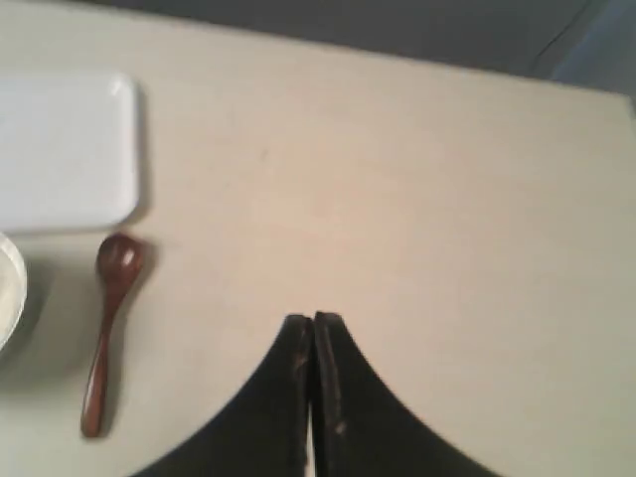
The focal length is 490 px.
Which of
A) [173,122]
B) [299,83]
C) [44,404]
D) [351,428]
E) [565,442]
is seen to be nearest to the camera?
[351,428]

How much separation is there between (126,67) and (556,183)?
0.503 m

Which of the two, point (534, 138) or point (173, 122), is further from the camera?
point (534, 138)

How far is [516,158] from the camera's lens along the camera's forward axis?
56.7cm

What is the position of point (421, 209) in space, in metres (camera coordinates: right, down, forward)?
(0.111, -0.010, 0.519)

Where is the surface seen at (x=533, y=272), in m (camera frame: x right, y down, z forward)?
(0.221, 0.055, 0.503)

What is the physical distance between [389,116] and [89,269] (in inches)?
14.01

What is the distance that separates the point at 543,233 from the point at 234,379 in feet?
1.152

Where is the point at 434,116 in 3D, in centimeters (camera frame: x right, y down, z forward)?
(13.9, -12.1, 58.1)

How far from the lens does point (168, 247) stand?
0.463 m

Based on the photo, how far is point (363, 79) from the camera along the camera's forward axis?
1.948 feet

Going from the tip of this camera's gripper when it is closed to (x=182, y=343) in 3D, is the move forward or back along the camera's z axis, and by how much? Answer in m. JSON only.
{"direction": "forward", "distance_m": 0.305}

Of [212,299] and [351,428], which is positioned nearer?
[351,428]

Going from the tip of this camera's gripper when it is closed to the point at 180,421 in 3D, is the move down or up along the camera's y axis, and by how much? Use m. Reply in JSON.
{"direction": "down", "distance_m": 0.132}

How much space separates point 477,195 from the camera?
53.6 cm

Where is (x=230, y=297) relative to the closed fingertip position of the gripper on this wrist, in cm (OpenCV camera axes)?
(-7.9, 4.0, 32.9)

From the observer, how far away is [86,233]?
1.502ft

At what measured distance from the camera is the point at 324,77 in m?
0.587

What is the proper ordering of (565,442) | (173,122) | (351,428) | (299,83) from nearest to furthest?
1. (351,428)
2. (565,442)
3. (173,122)
4. (299,83)

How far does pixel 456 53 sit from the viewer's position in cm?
93.6

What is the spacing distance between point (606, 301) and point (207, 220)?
41.0 cm

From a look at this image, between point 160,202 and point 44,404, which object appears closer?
point 44,404

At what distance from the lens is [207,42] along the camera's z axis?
58.8cm

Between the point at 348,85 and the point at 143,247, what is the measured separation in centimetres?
30.1

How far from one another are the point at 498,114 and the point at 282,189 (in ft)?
0.936

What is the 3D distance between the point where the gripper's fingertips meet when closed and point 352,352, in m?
0.026

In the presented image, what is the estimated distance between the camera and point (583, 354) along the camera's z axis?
1.553 ft
